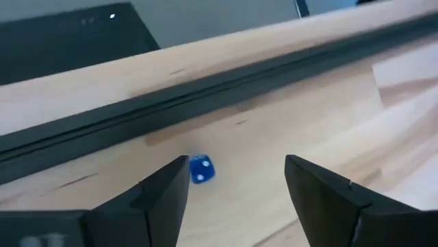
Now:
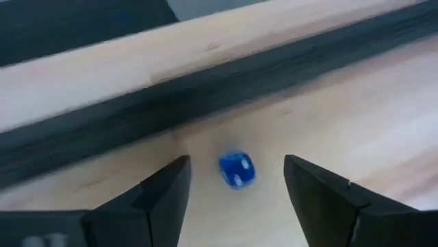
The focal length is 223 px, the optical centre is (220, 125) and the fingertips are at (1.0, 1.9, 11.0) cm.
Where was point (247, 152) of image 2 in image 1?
[207, 154]
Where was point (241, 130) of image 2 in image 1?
[204, 136]
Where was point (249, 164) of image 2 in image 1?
[209, 163]
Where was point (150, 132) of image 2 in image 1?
[126, 138]
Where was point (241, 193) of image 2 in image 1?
[202, 189]
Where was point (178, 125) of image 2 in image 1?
[149, 132]
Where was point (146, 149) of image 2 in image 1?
[122, 151]
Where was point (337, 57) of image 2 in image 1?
[282, 78]
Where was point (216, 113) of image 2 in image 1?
[182, 122]
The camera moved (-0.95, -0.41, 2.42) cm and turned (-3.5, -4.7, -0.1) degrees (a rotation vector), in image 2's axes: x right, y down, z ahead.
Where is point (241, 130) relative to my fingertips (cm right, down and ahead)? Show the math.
Match in image 1: (204, 136)
Lens distortion: small
With the camera's turn undone = (204, 136) rotated by (3.5, 4.7, 0.1) degrees = (222, 122)
Shift in x = 222 - 241 = -19 px
Pixels from centre = 222 - 220 = 2 px
Depth = (focal length * move right - pixels from centre * move ahead) / shift = (223 * (-0.95) - 2 * 2.42) / (-19) = (-211.85 - 4.84) / (-19) = -216.69 / (-19) = 11.4 cm
Right of the camera = (x - centre x) * depth / focal length = (241 - 220) * 11.4 / 223 = 1.1 cm
Down from the camera = (y - centre y) * depth / focal length = (130 - 125) * 11.4 / 223 = 0.3 cm
Offset = (right, down, depth) - fingertips = (1.1, 0.3, 11.4) - (1.0, 1.9, 11.0) = (0.1, -1.6, 0.4) cm
If I closed now, would that point be between the fingertips? maybe
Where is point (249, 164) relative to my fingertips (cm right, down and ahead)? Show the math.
Match in image 1: (209, 163)
Lens distortion: small
With the camera's turn undone = (209, 163) rotated by (3.5, 4.7, 0.1) degrees = (227, 149)
Shift in x = 227 - 249 = -22 px
Pixels from centre = 227 - 220 = 7 px
Depth = (focal length * move right - pixels from centre * move ahead) / shift = (223 * (-0.95) - 7 * 2.42) / (-22) = (-211.85 - 16.94) / (-22) = -228.79 / (-22) = 10.4 cm
Right of the camera = (x - centre x) * depth / focal length = (249 - 220) * 10.4 / 223 = 1.4 cm
Down from the camera = (y - centre y) * depth / focal length = (164 - 125) * 10.4 / 223 = 1.8 cm
Offset = (right, down, depth) - fingertips = (1.4, 1.8, 10.4) - (1.0, 1.9, 11.0) = (0.4, -0.1, -0.6) cm
If I closed now, would that point be between the fingertips? yes
